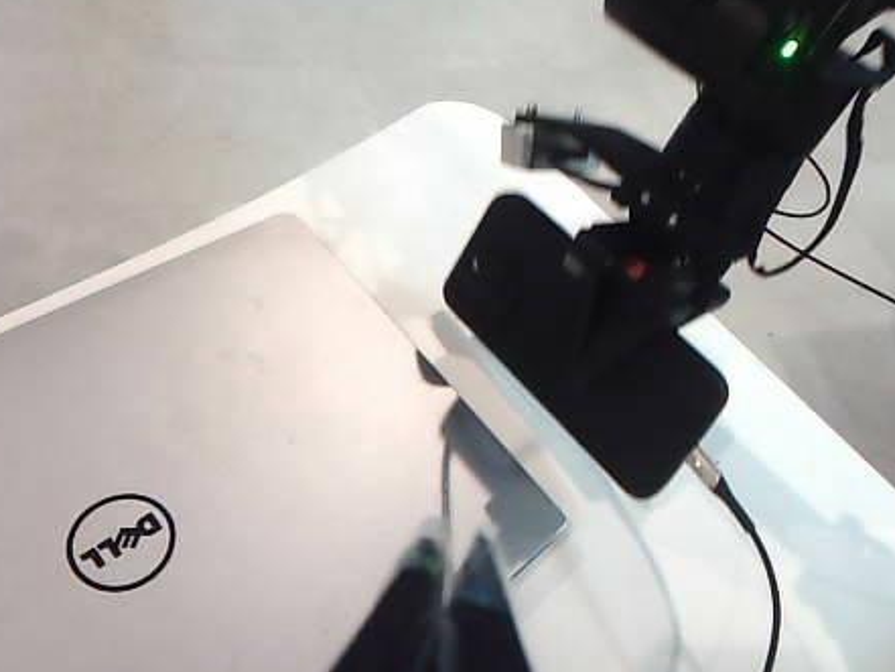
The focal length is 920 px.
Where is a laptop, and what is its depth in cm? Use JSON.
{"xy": [179, 427], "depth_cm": 41.2}
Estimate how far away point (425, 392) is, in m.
0.467
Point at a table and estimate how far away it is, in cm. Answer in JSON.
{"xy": [851, 526], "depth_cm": 51.9}
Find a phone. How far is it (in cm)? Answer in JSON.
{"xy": [656, 415], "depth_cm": 45.4}
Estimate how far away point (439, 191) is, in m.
0.592
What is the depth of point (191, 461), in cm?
40.4
